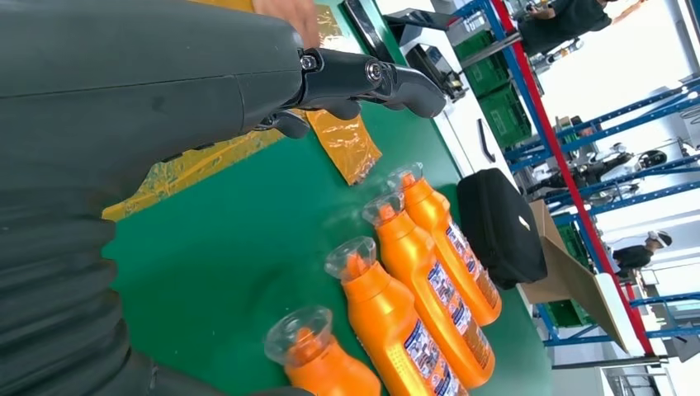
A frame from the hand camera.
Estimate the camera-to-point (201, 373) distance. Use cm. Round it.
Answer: 24
